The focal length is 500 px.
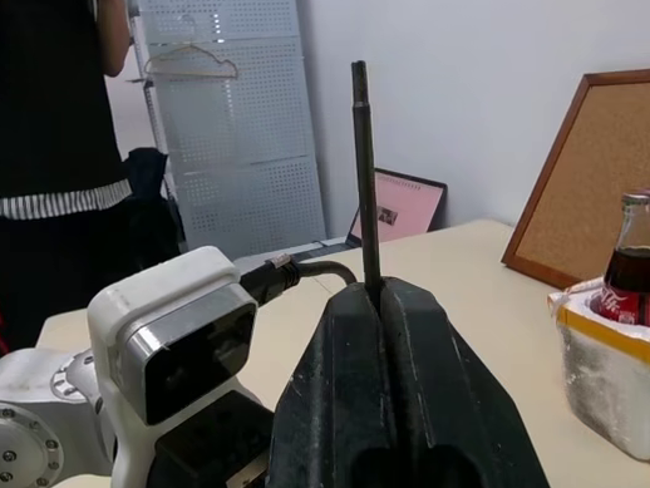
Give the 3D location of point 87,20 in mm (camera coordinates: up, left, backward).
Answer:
(422, 449, -931)

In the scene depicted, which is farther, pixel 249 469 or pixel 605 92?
pixel 605 92

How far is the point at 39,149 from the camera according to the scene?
2.920 feet

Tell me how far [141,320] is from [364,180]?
77 millimetres

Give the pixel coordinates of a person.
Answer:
[15,78]

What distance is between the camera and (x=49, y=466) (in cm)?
21.6

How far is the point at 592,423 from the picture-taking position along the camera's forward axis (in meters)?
0.374

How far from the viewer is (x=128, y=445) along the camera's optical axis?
0.157m

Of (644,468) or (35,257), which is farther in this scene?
(35,257)

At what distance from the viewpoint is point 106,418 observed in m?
0.199

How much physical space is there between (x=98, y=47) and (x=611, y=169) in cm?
91.4

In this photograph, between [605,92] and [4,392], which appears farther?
[605,92]

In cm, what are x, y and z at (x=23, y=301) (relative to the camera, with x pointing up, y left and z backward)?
(-10.9, 57.1, -92.5)

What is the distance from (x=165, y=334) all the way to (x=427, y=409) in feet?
0.315

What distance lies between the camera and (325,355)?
2.84 inches

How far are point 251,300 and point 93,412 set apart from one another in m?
0.107

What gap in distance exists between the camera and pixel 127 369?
0.140 metres

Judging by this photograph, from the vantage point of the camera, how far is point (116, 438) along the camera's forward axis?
0.617 feet
